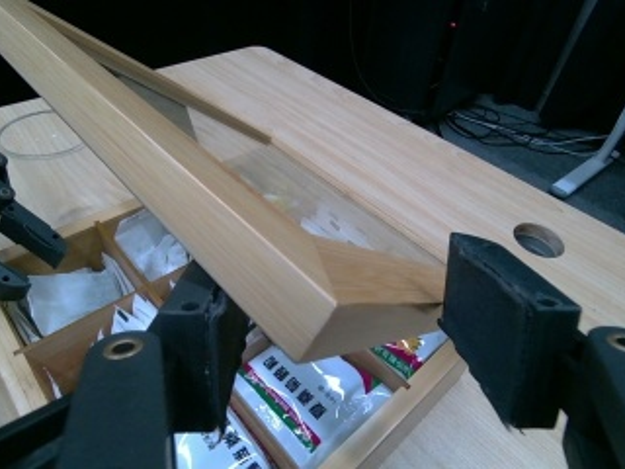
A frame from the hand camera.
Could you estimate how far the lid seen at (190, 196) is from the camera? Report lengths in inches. 3.1 inches
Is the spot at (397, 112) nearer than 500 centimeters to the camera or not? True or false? True
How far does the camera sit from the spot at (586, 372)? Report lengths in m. 0.065 meters
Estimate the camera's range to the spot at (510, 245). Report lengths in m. 0.415 meters
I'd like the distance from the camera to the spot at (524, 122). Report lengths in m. 2.102 meters
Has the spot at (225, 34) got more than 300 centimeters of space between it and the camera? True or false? False
